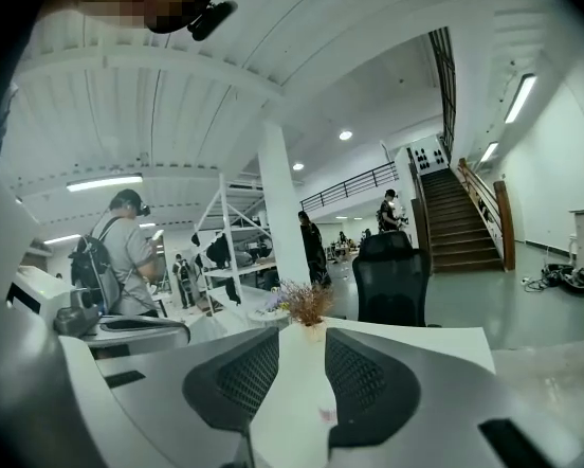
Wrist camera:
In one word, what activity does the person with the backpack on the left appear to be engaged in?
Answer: Standing
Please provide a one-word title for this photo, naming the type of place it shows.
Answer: Workspace
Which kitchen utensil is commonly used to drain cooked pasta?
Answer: A colander
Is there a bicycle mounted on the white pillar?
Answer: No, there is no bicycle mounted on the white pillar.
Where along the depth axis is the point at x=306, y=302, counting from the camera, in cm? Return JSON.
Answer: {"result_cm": 52}
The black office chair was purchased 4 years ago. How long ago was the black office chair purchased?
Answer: 4 years ago
